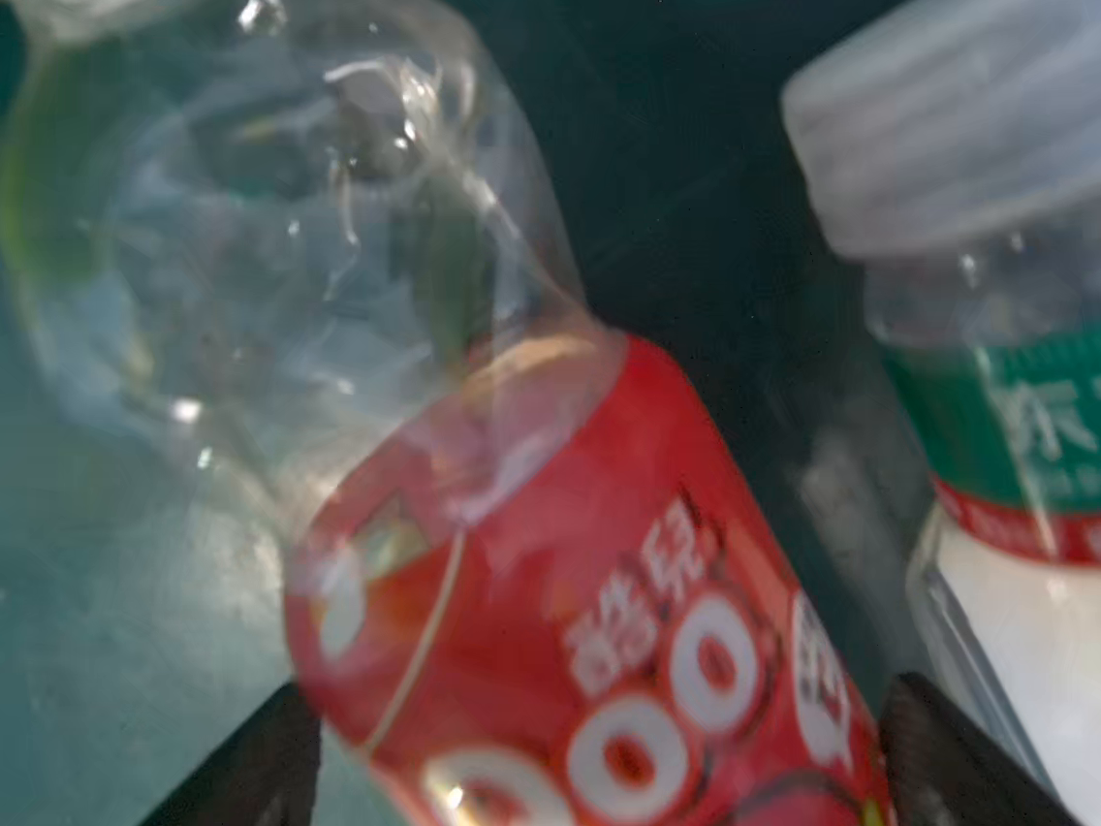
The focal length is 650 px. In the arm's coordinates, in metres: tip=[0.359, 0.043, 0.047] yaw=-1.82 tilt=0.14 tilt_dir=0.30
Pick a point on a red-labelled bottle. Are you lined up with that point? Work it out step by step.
Red-labelled bottle: at (561, 659)
Going straight down, the gripper lands at: (582, 713)
Gap right in the picture ≈ 0.000 m
Gap up in the picture ≈ 0.031 m
Picture right, in the arm's axes = (cos(yaw), sin(yaw)) = (cos(-1.82), sin(-1.82)) = (-0.247, -0.969)
Picture up, in the arm's axes = (-sin(yaw), cos(yaw)) = (0.969, -0.247)
Move = gap right · picture right + gap up · picture up = 0.000 · (-0.247, -0.969) + 0.031 · (0.969, -0.247) = (0.030, -0.008) m
Target = tip + move = (0.359, 0.043) + (0.030, -0.008) = (0.389, 0.035) m
Length of the move = √(0.030² + (-0.008)²) = 0.031 m
Lined up (within 0.02 m)? 0.031 ≥ 0.02, so no
